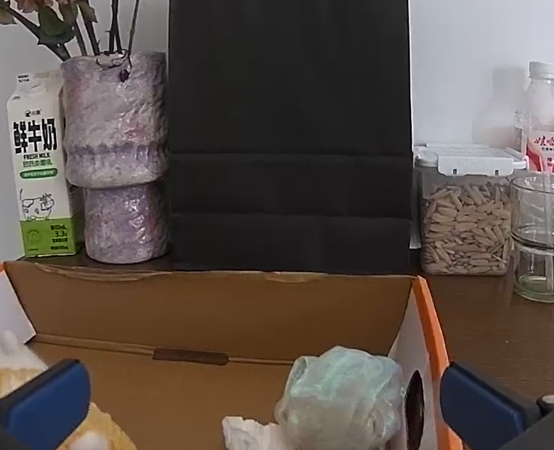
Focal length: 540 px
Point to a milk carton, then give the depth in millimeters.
column 41, row 178, 629 mm
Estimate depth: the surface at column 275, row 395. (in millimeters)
347 mm
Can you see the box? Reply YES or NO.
YES
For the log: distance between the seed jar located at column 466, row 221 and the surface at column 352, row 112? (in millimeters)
161 mm
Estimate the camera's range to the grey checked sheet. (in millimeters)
I can't spot any grey checked sheet.
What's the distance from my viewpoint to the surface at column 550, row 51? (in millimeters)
564 mm
